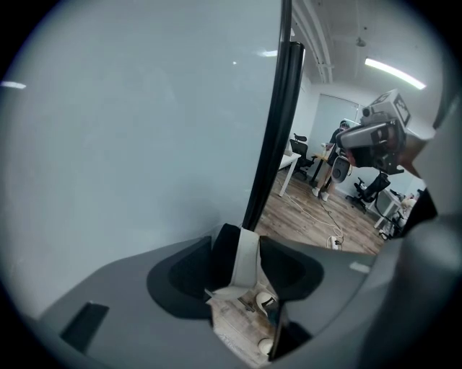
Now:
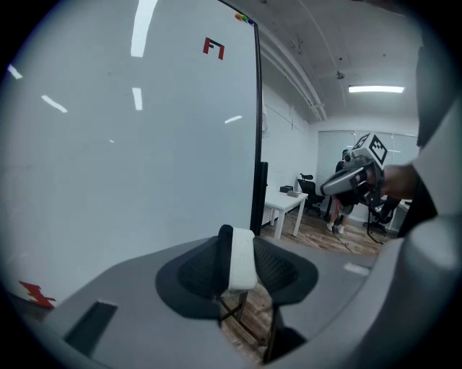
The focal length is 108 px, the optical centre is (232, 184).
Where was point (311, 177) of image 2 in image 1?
[305, 139]
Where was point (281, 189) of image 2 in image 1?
hidden
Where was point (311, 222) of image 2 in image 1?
[297, 184]
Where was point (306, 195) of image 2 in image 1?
[299, 156]
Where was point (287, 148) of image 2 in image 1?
hidden
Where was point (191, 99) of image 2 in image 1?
out of view
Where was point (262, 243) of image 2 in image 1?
on the gripper
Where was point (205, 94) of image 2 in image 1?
out of view
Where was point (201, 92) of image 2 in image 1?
out of view
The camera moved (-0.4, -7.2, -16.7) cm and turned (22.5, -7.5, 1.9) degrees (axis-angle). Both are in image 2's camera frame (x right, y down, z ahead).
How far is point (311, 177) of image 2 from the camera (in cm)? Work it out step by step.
Same point in image 1: (305, 139)
Lens distortion: too large to triangulate
Depth ≈ 224.0 cm
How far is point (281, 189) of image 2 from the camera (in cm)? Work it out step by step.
Same point in image 1: hidden, so can't triangulate
Depth ≈ 166.1 cm
